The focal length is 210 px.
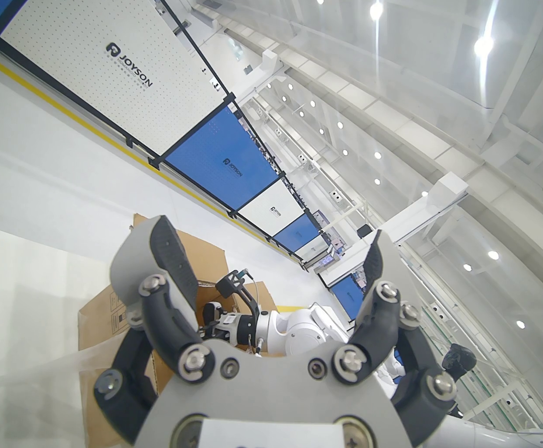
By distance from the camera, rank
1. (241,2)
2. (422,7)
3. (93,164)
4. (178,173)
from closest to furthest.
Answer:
(93,164) → (178,173) → (422,7) → (241,2)

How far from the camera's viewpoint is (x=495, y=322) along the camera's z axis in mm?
6870

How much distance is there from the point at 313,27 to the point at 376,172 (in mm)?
6550

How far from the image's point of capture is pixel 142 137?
6.815ft

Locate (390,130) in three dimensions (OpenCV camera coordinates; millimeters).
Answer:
(4371, -3449, 7449)

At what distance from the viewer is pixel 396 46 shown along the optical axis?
6.11 meters

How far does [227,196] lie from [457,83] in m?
7.42

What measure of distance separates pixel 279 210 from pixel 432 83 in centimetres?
673.1

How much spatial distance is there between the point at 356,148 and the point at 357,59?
334.7 cm

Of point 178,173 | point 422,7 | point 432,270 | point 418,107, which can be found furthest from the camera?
point 432,270

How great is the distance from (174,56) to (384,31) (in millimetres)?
7751

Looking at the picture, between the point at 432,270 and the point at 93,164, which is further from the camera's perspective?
the point at 432,270

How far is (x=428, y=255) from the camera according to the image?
27.870 feet

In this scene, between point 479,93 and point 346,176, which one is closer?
point 479,93

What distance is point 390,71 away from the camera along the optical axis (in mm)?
6915

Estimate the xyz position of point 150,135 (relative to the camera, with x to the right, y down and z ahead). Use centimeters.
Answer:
(-124.8, -90.7, 209.4)

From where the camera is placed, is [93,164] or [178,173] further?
[178,173]

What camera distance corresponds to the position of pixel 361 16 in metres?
6.23

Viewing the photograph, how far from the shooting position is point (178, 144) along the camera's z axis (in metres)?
2.28

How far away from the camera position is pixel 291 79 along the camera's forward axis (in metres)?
10.04

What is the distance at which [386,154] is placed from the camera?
8306 millimetres

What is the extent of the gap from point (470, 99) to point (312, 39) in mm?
6601

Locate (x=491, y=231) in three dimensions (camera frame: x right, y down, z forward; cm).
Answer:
(706.8, 24.9, 615.4)
